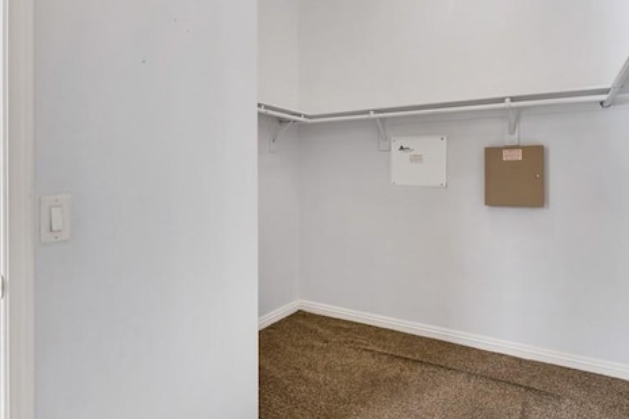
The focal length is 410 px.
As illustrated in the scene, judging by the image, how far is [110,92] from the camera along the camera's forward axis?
3.83ft

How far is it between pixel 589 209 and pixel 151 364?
8.24 feet

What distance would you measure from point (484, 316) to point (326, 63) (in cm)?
218

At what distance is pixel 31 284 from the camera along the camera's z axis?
1011mm

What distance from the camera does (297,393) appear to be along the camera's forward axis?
87.4 inches

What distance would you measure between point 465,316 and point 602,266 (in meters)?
0.86

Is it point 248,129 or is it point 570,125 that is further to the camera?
point 570,125

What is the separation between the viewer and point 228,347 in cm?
166

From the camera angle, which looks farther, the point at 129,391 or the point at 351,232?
the point at 351,232

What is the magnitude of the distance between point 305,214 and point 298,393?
158 centimetres

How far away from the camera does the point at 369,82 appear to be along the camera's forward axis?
3.08 m

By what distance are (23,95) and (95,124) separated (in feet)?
0.66

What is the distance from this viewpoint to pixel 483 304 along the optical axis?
2.86m

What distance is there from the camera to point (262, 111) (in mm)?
2640

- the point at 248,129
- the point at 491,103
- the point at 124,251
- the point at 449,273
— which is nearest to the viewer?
the point at 124,251

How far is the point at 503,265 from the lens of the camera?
2.78m

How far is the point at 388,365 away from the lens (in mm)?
2579

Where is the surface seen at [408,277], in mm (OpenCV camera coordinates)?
(688, 496, 3101)

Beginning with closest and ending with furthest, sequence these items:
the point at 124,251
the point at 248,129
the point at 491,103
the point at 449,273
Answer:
the point at 124,251, the point at 248,129, the point at 491,103, the point at 449,273

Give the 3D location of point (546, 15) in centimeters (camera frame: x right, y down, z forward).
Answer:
(139, -117, 251)

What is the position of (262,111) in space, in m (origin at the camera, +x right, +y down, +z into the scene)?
(-0.35, -0.64, 2.64)

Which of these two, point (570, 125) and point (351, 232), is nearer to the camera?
point (570, 125)

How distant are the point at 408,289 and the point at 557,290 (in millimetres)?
931
